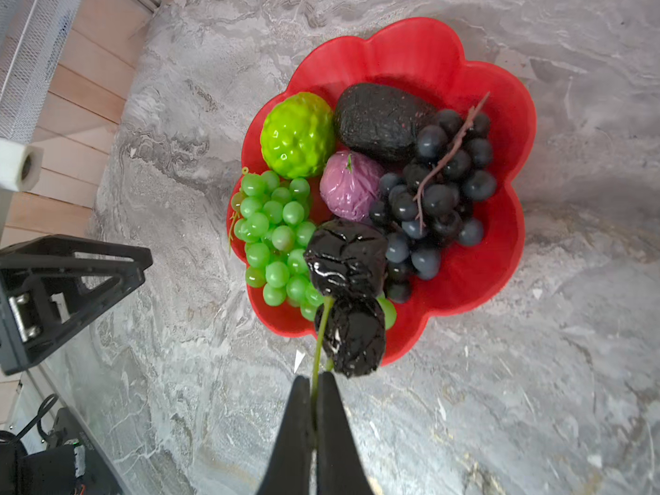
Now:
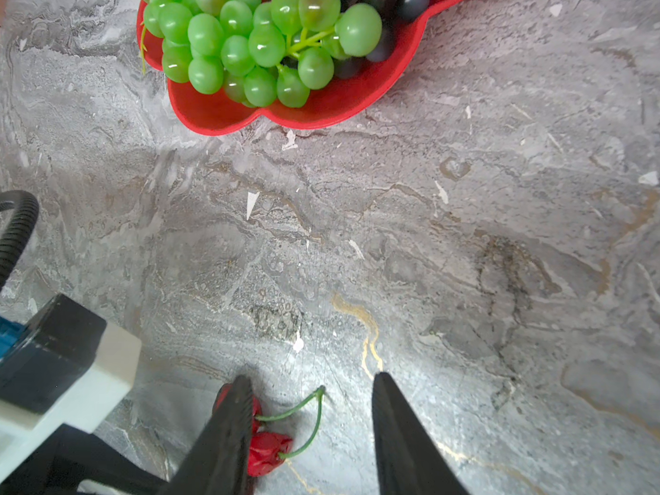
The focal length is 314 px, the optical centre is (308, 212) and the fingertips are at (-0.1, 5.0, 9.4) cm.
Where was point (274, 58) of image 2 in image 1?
[322, 303]
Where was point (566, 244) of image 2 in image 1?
[530, 490]
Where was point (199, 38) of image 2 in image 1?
[273, 279]
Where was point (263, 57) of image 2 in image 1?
[314, 302]
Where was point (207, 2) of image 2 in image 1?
[280, 245]
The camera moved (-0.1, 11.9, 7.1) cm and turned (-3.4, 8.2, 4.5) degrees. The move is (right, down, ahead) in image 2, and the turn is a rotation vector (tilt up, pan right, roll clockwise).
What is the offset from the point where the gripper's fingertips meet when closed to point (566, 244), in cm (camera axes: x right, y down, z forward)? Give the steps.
Match in image 1: (530, 490)
Lens distortion: small, but non-square pixels can throw off triangulation
Depth ≈ 14.0 cm
Right of the camera ≈ 11.6 cm
Down from the camera ≈ 1.3 cm
From the fingertips = (right, down, depth) - fingertips = (11.6, 1.3, 14.0) - (-0.1, 5.0, 9.4) = (11.7, -3.7, 4.6) cm
Between the fingers? no
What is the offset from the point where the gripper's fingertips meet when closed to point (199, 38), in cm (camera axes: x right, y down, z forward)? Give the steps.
Match in image 1: (273, 279)
Lens distortion: small
Without the rotation = (273, 279) rotated by (3.4, -8.2, -4.5) degrees = (232, 266)
Shift in y = 266 - 38 = 228 px
Pixels from centre = 266 - 212 = 54 px
Depth = (focal length × move down - pixels from centre × move ahead) / shift = (314 × 11.9 - 54 × 7.1) / 228 = (3736.6 - 383.4) / 228 = 3353.2 / 228 = 14.7 cm
Right of the camera ≈ -5.0 cm
Down from the camera ≈ -7.6 cm
From the fingertips = (right, down, depth) - fingertips = (-5.0, -7.6, 14.7) - (-0.1, 5.0, 9.4) = (-4.9, -12.6, 5.3) cm
Between the fingers? no
